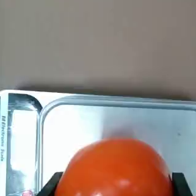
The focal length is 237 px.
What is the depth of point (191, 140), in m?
0.199
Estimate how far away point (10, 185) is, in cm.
21.1
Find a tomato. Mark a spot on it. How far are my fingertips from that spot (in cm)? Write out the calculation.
Where the fingertips would meet: pixel (120, 179), depth: about 15.6 cm
Tomato: pixel (114, 184), depth: about 11.6 cm
Forward = object depth - fingertip depth = 11.6 - 15.6 = -4.0 cm
Right of the fingertips: about -0.1 cm
Down from the fingertips: about -1.1 cm
Distance = sqrt(forward^2 + right^2 + down^2) = sqrt((-4.0)^2 + (-0.1)^2 + (-1.1)^2) = 4.1 cm
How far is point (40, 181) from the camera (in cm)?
20.0
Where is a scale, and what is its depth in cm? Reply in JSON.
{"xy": [120, 117], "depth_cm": 19.3}
